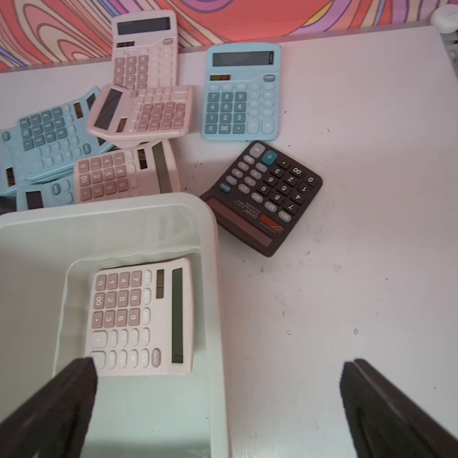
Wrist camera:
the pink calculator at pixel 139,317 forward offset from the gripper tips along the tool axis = 0.167 m
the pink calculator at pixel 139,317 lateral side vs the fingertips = Left
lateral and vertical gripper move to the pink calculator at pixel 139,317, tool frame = 0.102 m left; 0.138 m down
